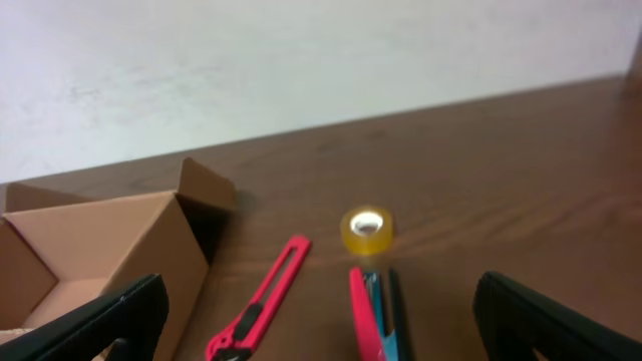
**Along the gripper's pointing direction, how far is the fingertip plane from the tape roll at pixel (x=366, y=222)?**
Around 0.230 m.

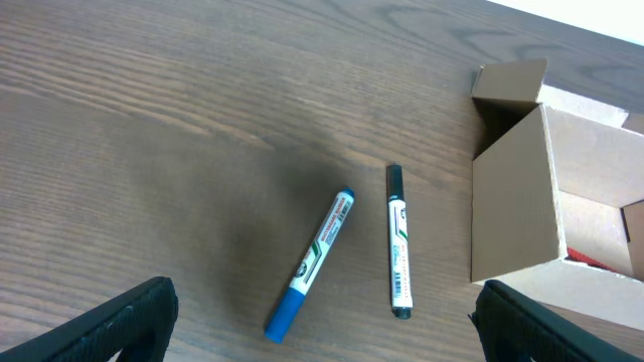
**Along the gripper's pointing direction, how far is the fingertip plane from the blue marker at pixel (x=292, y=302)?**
Around 0.112 m.

